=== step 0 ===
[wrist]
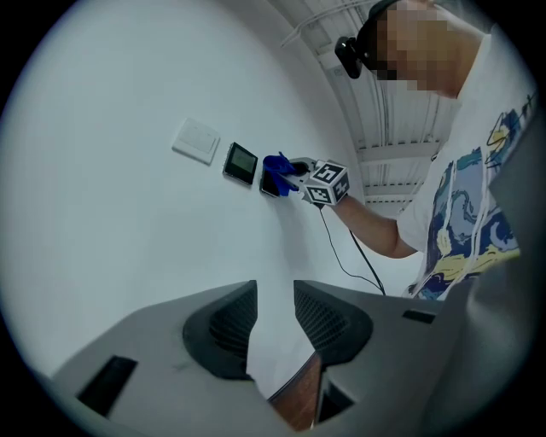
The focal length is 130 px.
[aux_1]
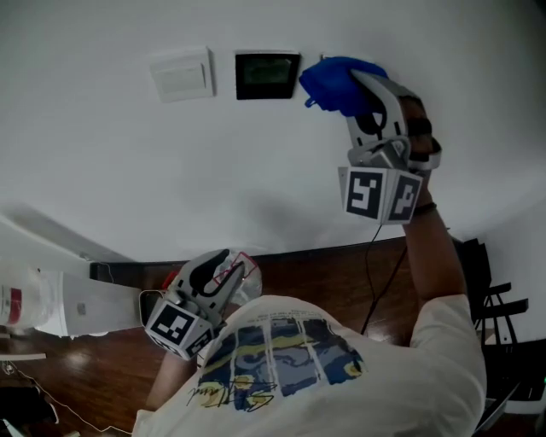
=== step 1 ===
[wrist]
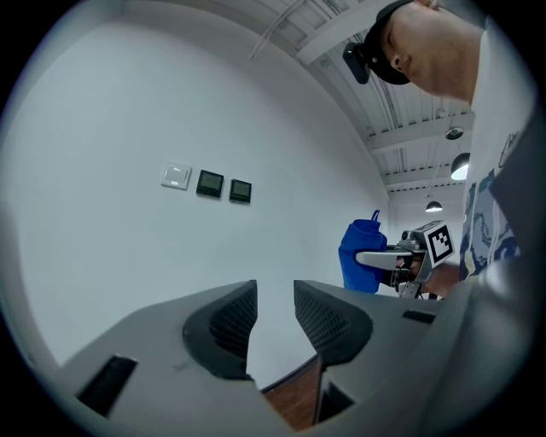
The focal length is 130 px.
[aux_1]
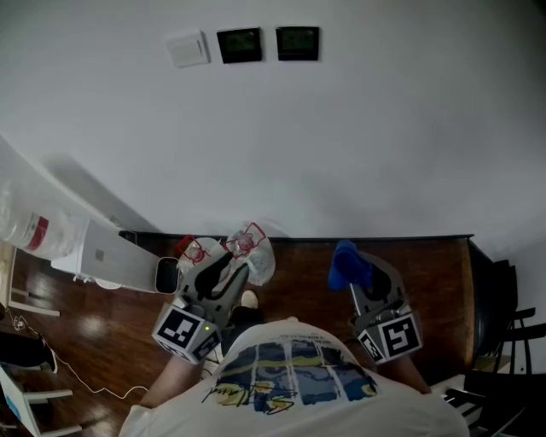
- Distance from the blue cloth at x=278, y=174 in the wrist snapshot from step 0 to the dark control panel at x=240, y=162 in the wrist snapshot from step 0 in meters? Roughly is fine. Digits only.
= 0.12
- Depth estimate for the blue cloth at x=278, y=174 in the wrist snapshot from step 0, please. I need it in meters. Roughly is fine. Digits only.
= 0.37
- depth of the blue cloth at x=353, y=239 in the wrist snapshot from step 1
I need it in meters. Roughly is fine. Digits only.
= 0.21
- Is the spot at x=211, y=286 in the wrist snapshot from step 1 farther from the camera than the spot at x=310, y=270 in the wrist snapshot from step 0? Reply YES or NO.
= NO.
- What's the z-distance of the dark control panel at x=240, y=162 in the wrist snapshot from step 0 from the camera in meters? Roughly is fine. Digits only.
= 0.31
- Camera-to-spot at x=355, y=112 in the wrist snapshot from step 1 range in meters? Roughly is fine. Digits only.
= 1.49
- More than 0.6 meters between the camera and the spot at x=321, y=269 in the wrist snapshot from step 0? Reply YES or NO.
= YES.
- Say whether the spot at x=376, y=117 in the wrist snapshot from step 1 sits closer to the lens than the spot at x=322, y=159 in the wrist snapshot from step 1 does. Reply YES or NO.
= NO.
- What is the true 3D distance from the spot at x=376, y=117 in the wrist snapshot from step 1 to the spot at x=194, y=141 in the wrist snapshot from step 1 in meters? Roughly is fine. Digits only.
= 2.56
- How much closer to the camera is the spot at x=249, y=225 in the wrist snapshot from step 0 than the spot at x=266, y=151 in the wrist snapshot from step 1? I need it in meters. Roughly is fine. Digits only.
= 0.24
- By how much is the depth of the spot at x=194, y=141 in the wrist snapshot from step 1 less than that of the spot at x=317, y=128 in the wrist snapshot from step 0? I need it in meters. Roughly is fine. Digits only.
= 0.33
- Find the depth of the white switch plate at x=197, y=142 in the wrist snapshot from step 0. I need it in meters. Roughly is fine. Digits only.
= 0.23
